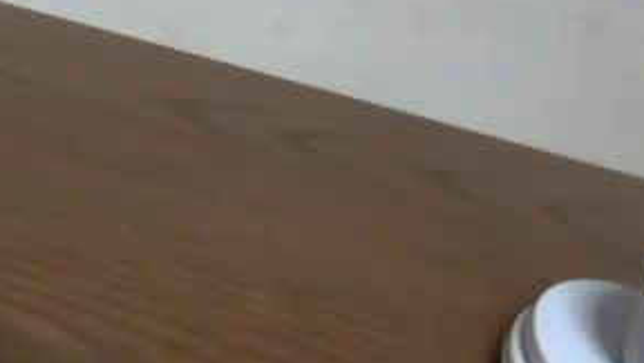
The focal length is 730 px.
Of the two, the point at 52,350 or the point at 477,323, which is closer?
the point at 52,350

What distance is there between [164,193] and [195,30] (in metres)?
0.218

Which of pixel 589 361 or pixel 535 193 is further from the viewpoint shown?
pixel 535 193

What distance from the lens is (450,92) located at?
24.80 inches

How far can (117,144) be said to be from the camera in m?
0.445

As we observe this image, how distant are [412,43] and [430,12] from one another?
2.8 centimetres

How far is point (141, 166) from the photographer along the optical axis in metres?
0.432

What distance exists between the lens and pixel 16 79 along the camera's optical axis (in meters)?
0.471

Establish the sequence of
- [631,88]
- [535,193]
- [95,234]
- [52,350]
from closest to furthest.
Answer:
[52,350] → [95,234] → [535,193] → [631,88]

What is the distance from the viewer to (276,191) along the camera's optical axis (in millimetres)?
461

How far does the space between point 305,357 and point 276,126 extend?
0.230m

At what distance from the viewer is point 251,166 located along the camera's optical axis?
18.73 inches

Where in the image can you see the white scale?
[562, 339]

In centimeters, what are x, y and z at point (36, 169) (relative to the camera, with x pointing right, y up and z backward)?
(-16.2, 0.7, -39.4)

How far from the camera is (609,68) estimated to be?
0.627 metres

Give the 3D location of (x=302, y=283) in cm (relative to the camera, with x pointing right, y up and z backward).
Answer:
(-1.2, -5.4, -39.1)

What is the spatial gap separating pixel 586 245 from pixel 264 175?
0.771ft

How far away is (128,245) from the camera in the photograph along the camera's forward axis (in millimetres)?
367
